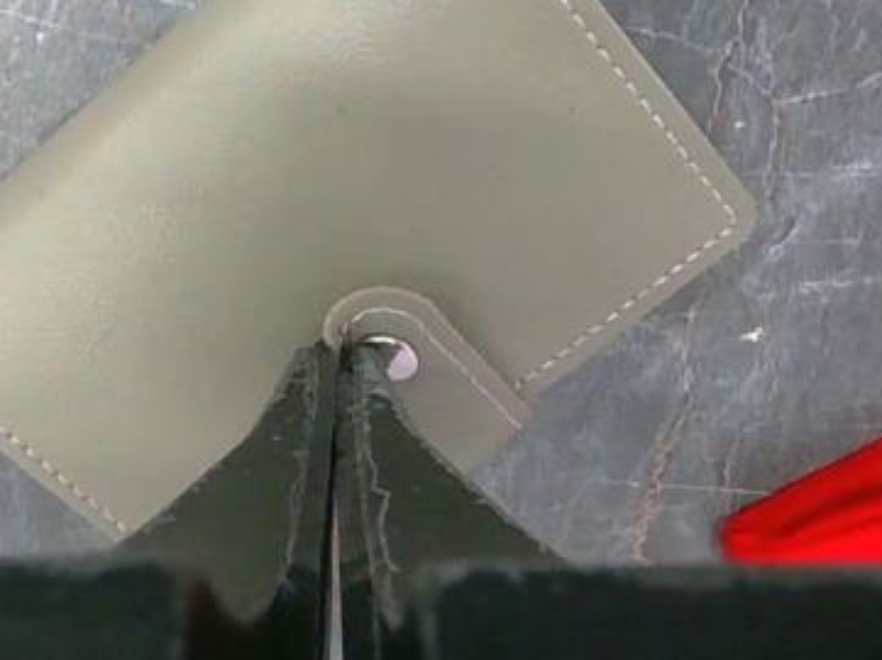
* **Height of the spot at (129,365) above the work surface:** 0.019m
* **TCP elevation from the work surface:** 0.025m
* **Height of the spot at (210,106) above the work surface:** 0.016m
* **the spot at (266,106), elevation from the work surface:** 0.017m
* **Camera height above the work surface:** 0.156m
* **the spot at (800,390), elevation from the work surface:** 0.000m
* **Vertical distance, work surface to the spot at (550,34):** 0.022m
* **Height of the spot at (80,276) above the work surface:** 0.018m
